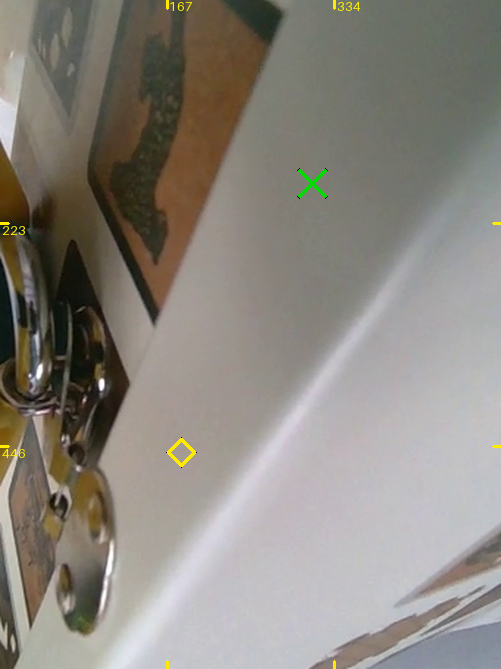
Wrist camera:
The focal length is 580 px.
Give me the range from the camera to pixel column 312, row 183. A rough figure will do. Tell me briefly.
Maybe 4 centimeters.
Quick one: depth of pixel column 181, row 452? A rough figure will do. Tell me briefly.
About 6 centimeters from the camera.
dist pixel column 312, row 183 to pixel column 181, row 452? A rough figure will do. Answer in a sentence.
It comes to 3 centimeters.
